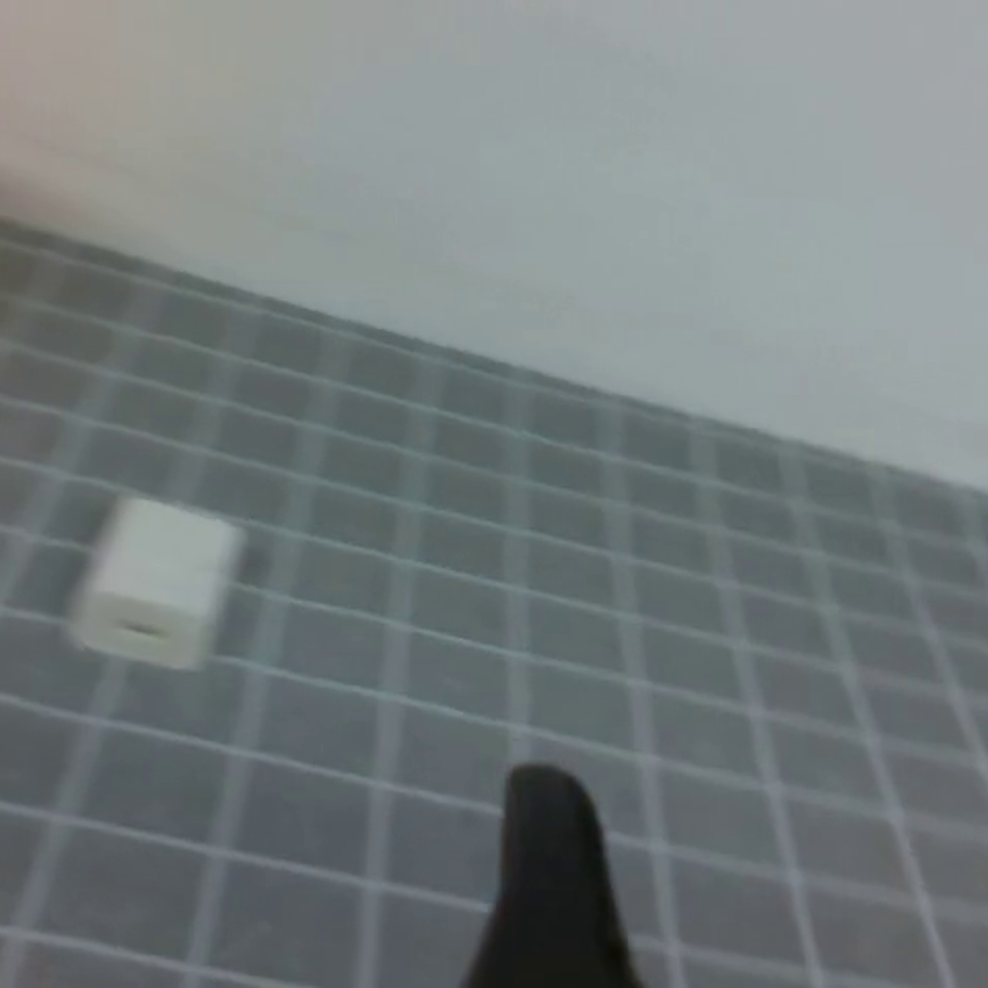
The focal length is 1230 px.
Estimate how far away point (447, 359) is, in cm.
61.9
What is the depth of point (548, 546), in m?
0.525
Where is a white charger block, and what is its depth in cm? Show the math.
Pixel: (149, 606)
Edges: (133, 658), (176, 508)
Size in the image = √((176 - 133)² + (658 - 508)²) = 156 px
Physical size ≈ 5.6 cm
Distance from the camera = focal length × physical size / size in the image = 1230 × 5.6 / 156 = 44.2 cm
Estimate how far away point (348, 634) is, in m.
0.458
